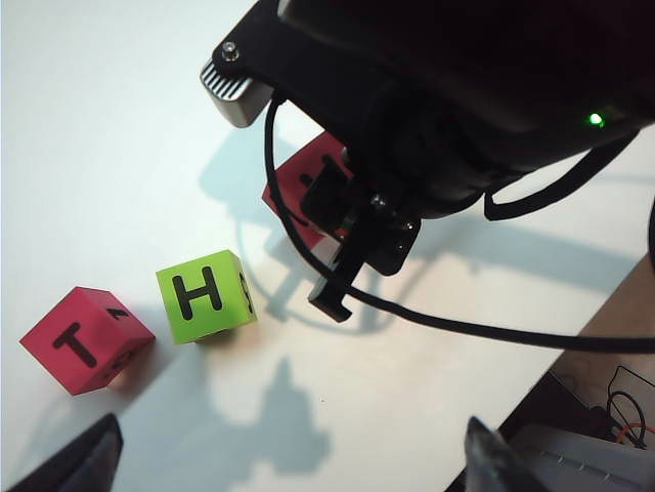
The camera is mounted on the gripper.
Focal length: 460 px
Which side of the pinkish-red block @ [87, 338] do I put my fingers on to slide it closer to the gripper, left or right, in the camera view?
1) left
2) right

1)

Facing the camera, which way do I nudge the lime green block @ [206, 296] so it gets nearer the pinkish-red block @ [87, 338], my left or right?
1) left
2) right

2)

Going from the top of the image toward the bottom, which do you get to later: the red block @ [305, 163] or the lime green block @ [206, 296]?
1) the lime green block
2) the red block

1)

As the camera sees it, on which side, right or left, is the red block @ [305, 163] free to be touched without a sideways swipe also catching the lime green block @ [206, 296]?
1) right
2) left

1)

